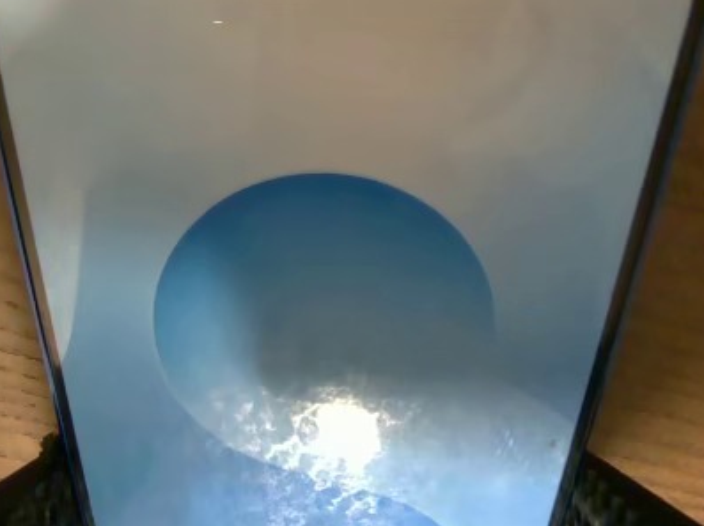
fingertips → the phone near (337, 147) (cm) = 5.7
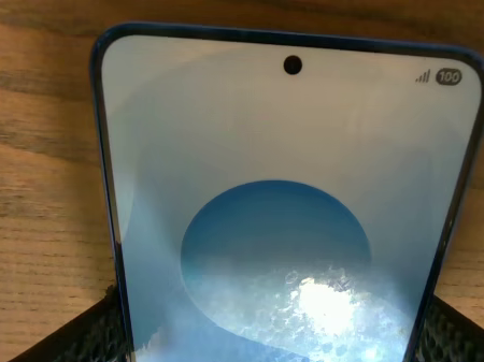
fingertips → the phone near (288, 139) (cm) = 5.2
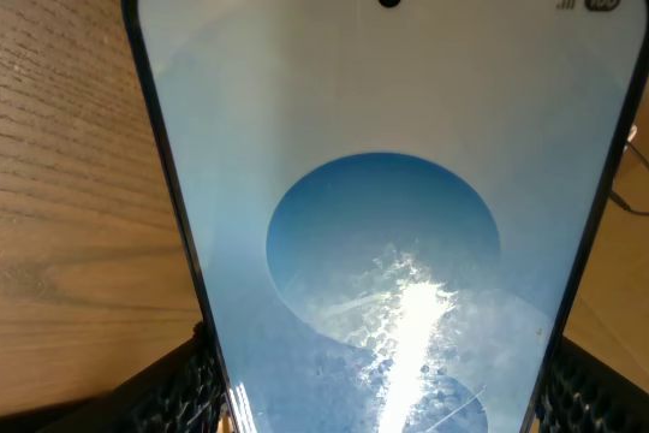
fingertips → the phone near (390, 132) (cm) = 5.6
